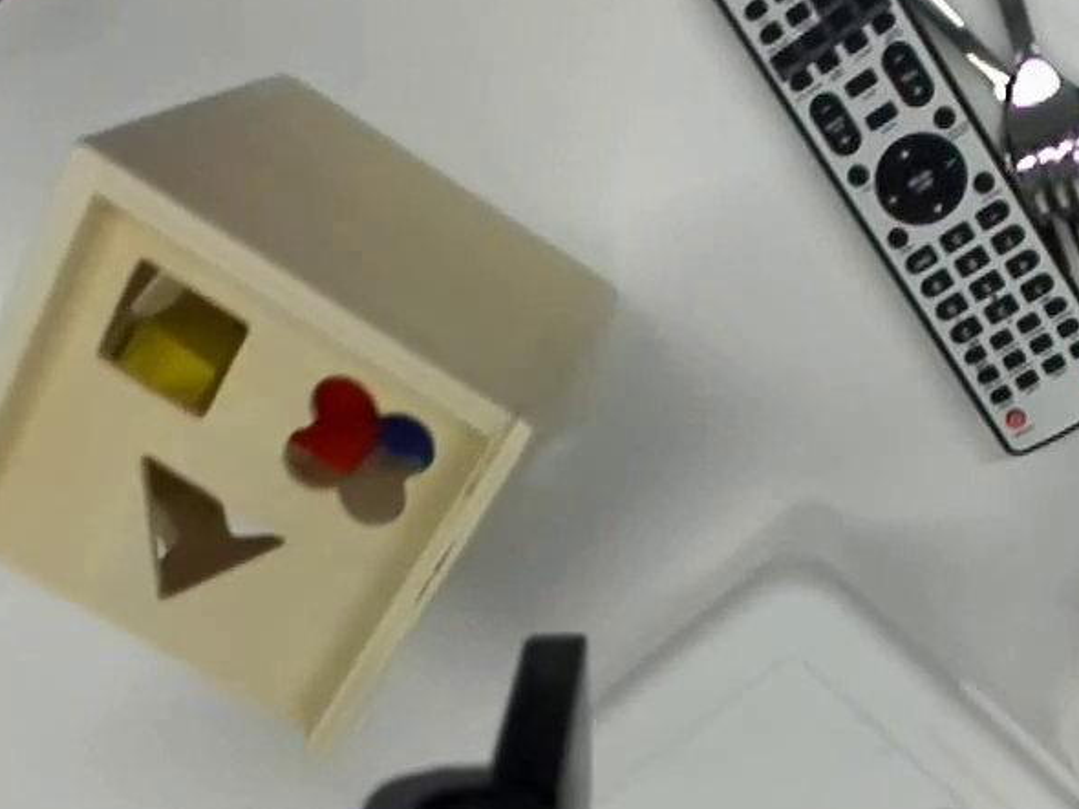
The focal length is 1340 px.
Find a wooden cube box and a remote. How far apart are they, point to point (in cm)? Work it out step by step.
Wooden cube box: pixel (282, 288), depth ≈ 35.3 cm
Remote: pixel (891, 129), depth ≈ 43.3 cm
Offset in the image plane ≈ 18.4 cm
Depth offset = 43.3 − 35.3 = 8.0 cm
Total distance = √(offset in the image plane² + depth offset²) = √(18.4² + 8.0²) = 20.1 cm
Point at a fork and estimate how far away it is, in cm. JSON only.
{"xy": [1054, 141], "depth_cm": 43.7}
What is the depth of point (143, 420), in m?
0.385
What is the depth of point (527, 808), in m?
0.117
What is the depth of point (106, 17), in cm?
46.4
